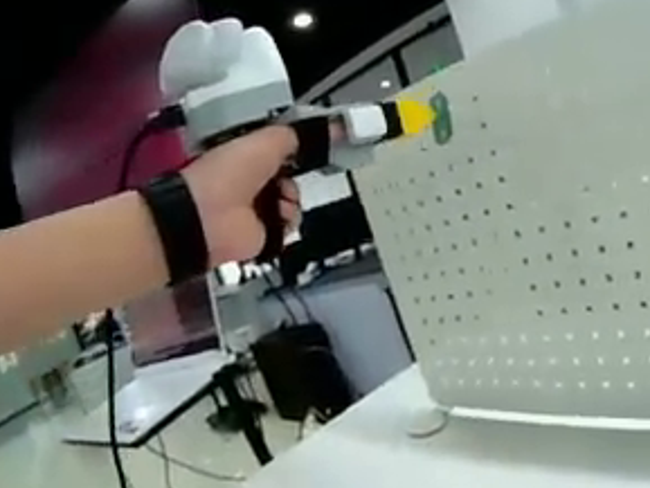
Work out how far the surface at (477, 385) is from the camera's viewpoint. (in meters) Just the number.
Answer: 0.495
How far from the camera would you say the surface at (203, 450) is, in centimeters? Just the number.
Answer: 288.7
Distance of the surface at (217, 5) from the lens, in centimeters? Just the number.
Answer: 329.2
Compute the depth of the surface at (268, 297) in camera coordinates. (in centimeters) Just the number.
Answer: 307.8
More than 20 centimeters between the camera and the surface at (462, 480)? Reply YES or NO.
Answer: YES.
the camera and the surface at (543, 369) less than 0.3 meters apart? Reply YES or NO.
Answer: NO.
